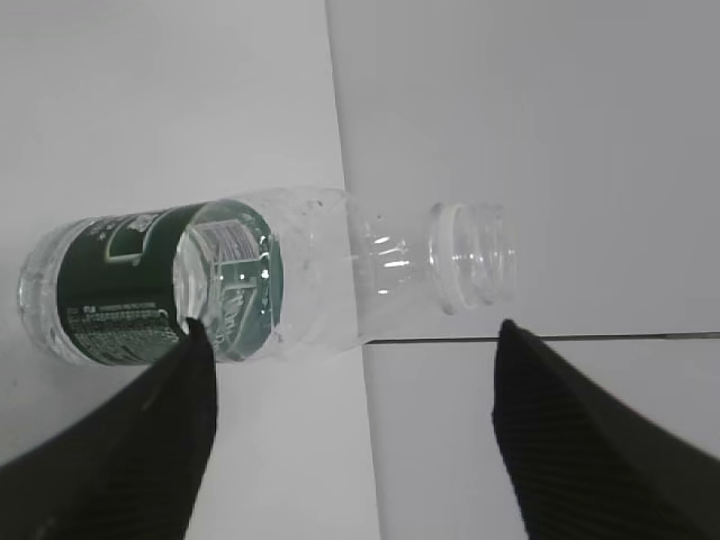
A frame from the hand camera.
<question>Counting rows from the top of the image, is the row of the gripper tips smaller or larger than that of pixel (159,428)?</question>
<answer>The row number is smaller for the gripper tips.</answer>
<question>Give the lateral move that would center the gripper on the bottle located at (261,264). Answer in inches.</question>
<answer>1.2 inches to the left or so.</answer>
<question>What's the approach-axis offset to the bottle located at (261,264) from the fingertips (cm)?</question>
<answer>6.3 centimetres from the fingertips.</answer>
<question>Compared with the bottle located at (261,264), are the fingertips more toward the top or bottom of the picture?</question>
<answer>The fingertips are closer to the bottom edge than the bottle located at (261,264).</answer>
